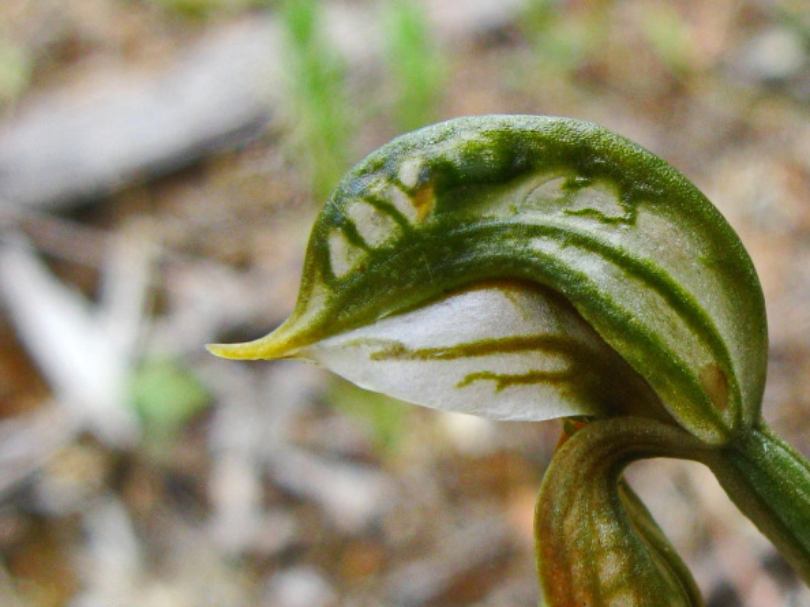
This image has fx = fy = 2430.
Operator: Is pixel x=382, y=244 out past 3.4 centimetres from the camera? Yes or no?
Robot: Yes
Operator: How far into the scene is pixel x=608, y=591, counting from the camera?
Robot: 8.6 centimetres
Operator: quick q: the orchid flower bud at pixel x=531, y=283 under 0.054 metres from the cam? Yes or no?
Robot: No
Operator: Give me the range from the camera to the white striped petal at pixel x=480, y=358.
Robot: 8.5 centimetres
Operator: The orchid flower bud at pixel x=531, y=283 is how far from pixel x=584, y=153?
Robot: 0.5 centimetres
